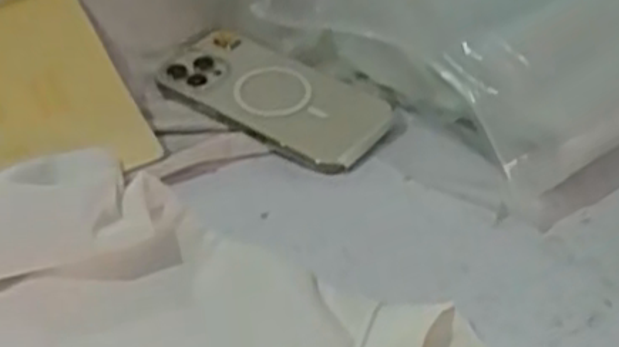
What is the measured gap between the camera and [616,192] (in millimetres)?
574

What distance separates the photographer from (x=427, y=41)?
30.73 inches

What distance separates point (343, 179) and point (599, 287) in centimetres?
17.5

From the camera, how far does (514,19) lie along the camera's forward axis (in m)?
0.60

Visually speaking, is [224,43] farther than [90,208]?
Yes

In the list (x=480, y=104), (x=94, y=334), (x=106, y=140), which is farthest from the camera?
(x=106, y=140)

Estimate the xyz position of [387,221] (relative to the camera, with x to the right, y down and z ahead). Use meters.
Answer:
(0.046, 0.028, 0.551)

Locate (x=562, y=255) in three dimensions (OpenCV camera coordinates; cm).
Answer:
(14.3, 4.6, 52.8)

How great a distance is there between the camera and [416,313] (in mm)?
472

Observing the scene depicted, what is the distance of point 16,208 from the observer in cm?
52.0

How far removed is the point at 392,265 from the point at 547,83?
0.14 meters

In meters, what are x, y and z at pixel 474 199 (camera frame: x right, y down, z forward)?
(0.101, 0.016, 0.573)

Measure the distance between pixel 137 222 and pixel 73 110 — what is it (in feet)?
0.33

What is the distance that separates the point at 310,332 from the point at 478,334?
3.37 inches

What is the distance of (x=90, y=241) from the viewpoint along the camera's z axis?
0.52m

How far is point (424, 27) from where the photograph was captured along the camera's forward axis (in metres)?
0.77

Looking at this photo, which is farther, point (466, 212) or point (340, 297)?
point (466, 212)

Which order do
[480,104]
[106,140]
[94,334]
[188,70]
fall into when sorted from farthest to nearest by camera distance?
1. [188,70]
2. [106,140]
3. [480,104]
4. [94,334]

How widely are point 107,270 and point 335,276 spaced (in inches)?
4.83

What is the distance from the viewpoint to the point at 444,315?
46.7 cm

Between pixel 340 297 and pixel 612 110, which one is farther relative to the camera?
pixel 612 110

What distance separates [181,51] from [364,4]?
0.14 metres

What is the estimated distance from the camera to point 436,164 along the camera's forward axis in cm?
60.3
